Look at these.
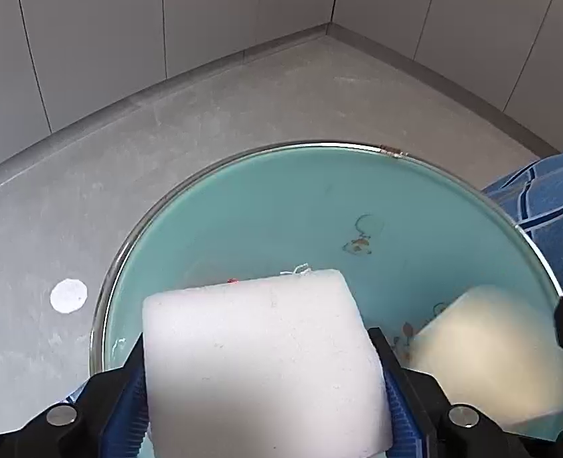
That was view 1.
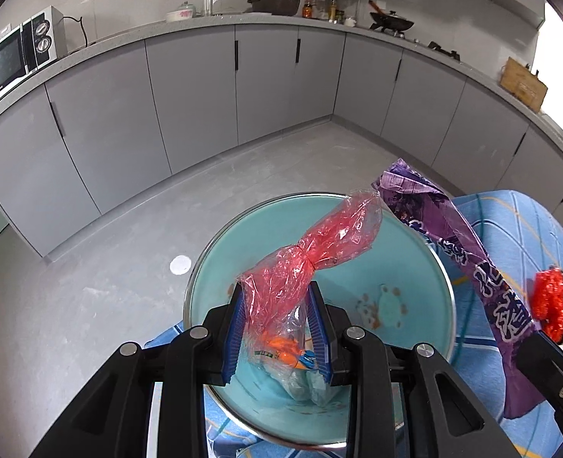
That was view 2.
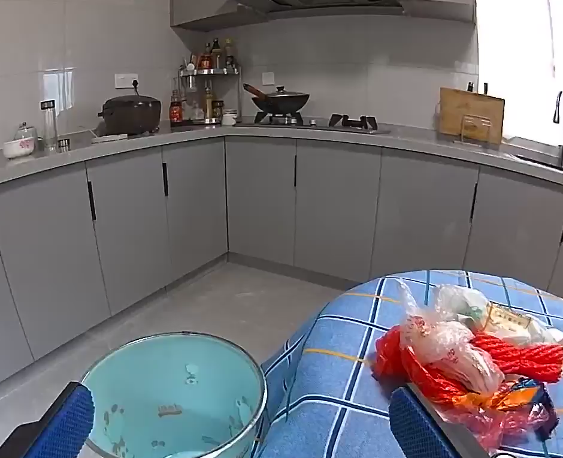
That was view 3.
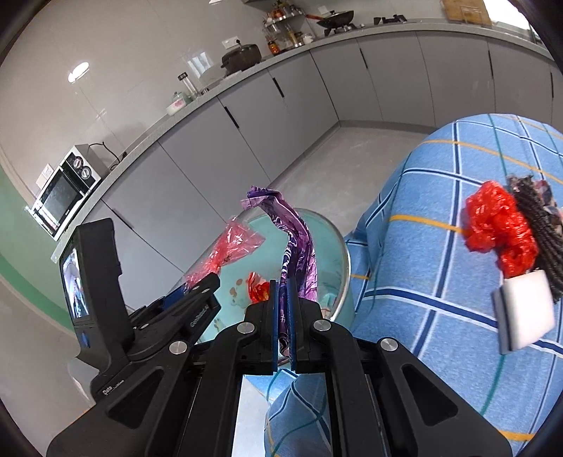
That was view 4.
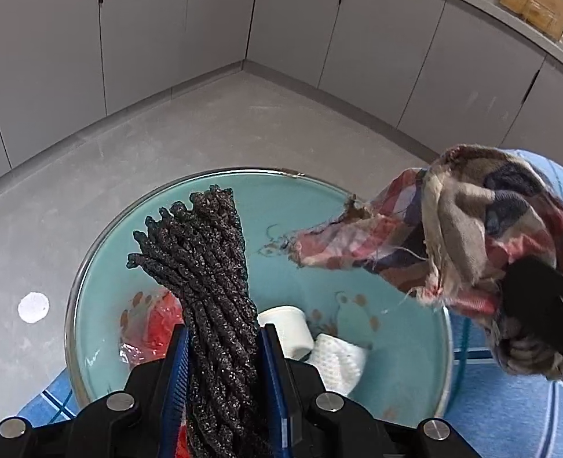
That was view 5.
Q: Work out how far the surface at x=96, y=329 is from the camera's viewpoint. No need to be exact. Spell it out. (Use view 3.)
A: one hundred thirty-six centimetres
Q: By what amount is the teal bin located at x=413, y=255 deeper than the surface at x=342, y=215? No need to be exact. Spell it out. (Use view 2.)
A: seven centimetres
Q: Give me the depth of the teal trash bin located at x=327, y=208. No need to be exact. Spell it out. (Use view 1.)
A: twenty-six centimetres
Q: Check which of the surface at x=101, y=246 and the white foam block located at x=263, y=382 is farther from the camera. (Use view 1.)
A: the surface at x=101, y=246
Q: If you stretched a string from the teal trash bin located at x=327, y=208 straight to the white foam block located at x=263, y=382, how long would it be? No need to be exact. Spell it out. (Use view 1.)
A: eighteen centimetres
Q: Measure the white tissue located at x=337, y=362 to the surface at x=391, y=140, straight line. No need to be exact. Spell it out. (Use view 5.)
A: one hundred forty-nine centimetres
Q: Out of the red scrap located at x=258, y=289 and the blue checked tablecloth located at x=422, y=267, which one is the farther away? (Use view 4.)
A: the red scrap
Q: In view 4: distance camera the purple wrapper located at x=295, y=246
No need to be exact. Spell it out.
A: fifteen centimetres
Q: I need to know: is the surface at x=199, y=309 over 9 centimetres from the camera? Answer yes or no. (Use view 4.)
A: yes
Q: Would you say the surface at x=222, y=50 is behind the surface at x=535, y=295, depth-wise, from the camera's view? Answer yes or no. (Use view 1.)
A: yes
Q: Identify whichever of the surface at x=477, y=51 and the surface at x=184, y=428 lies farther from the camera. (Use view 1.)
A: the surface at x=477, y=51
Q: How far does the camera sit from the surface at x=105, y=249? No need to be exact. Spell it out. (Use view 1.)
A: eighty-eight centimetres
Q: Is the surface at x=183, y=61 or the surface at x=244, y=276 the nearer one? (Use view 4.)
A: the surface at x=244, y=276
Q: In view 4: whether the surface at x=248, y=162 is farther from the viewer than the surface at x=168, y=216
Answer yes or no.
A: yes
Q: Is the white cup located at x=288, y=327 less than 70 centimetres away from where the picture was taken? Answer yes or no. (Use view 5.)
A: yes
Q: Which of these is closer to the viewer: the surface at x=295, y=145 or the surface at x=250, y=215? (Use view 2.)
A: the surface at x=250, y=215
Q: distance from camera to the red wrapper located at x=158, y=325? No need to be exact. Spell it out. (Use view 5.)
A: twenty-five centimetres
